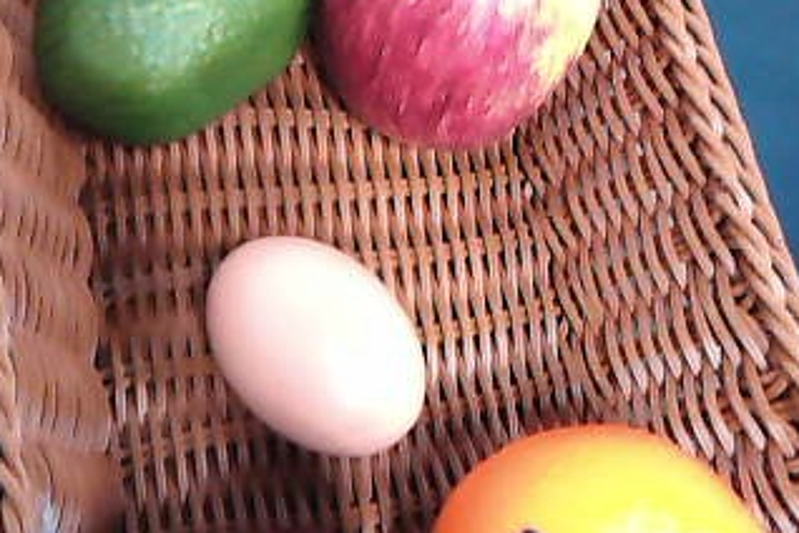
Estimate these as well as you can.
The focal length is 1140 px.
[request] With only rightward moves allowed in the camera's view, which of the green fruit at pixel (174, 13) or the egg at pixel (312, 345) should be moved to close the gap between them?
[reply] the green fruit
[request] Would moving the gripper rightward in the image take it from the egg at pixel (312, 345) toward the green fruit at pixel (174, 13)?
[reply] no
